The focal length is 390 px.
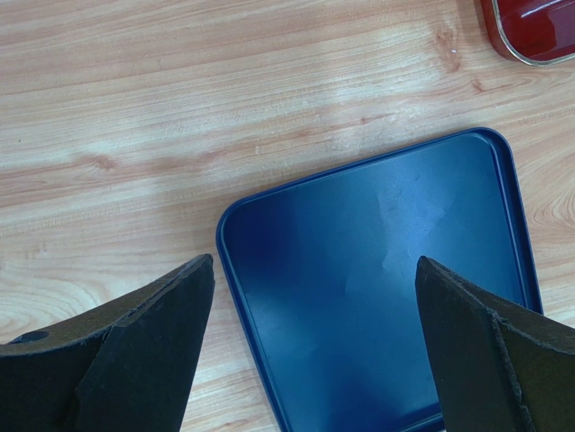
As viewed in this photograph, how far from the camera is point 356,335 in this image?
246mm

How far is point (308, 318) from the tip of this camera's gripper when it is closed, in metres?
0.102

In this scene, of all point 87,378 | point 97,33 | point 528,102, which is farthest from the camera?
point 528,102

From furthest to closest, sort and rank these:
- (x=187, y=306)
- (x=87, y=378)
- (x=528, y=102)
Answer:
1. (x=528, y=102)
2. (x=187, y=306)
3. (x=87, y=378)

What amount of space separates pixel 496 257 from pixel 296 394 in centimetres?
15.8

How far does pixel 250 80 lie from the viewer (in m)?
0.222

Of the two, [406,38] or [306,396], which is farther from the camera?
[306,396]

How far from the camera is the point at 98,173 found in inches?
8.67

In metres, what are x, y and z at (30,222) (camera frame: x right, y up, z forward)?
(-0.139, -0.004, 0.220)

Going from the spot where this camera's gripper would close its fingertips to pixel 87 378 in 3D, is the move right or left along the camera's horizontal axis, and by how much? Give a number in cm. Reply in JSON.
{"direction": "left", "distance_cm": 4.5}

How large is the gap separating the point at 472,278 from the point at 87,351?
0.238 metres

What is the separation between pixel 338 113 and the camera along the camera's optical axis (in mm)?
228

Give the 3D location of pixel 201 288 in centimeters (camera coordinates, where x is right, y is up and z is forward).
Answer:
(-2.9, -2.5, 13.6)

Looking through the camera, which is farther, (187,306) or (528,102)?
(528,102)

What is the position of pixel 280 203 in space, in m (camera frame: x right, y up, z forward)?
(-0.004, 0.007, 0.230)

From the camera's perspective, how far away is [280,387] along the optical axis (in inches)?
9.67

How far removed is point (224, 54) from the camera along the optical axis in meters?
0.219

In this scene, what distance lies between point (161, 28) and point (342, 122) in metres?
0.111

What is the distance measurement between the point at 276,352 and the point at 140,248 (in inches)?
4.03

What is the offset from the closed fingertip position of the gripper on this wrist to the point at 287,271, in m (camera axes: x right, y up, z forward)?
(-0.010, -0.013, 0.088)

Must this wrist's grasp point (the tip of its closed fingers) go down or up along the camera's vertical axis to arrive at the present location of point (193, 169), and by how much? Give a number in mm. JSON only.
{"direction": "up", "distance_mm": 47}

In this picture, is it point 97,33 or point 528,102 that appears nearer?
point 97,33

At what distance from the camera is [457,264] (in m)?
0.246

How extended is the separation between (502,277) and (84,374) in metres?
0.255

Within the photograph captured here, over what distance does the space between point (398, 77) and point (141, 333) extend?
0.202 metres

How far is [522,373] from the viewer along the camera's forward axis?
6.9cm

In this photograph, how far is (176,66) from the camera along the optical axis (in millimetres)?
217
